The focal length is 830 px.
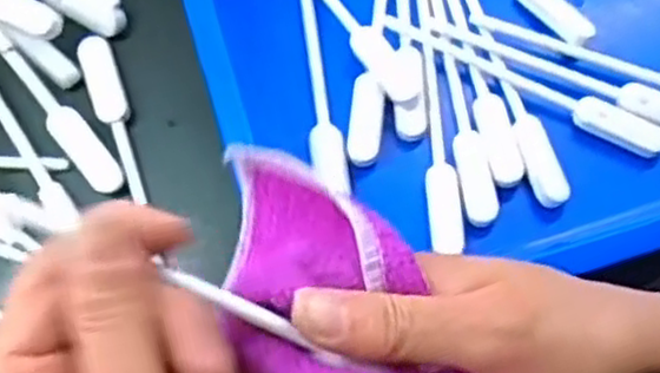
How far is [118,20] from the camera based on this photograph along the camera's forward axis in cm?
41.7

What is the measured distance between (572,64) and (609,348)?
19.3 cm

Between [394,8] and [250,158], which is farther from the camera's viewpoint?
[394,8]

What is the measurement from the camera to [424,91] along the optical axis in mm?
400

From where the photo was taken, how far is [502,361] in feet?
0.78

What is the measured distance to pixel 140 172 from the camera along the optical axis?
0.40 m

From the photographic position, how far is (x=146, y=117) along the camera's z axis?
41.4 centimetres

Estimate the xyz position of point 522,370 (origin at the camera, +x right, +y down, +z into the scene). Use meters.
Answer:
(0.057, 0.054, 0.240)

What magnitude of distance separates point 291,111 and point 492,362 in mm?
197

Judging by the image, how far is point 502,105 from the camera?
0.40 m

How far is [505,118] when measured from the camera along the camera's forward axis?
392 millimetres

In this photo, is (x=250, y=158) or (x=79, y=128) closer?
(x=250, y=158)

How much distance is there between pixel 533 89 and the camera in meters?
0.40

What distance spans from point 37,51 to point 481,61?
0.21m

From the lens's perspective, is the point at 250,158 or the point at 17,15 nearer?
the point at 250,158

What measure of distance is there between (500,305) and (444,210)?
14.4cm

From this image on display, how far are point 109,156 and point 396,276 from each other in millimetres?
197

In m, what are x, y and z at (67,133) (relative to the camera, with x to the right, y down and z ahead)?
(-0.121, -0.024, 0.396)

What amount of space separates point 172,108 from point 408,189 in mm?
124

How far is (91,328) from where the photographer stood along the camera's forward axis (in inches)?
8.70

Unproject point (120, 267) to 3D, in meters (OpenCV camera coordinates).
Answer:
(-0.055, 0.022, 0.224)
